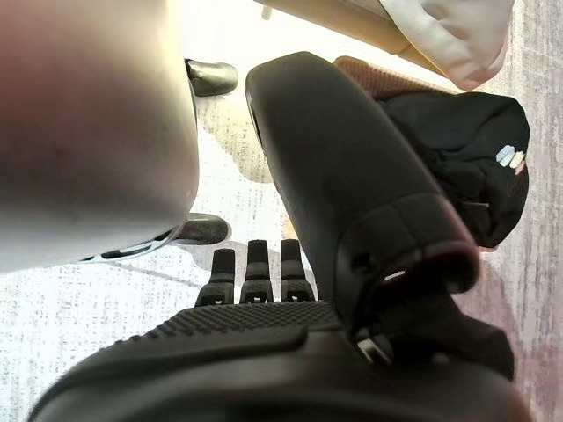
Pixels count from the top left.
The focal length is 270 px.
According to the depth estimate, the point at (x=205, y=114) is 71.3 cm from the camera.
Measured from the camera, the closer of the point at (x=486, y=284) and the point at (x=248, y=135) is the point at (x=248, y=135).
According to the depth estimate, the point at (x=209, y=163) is 71.7 cm from the camera.
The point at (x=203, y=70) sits 68.1 cm from the camera.
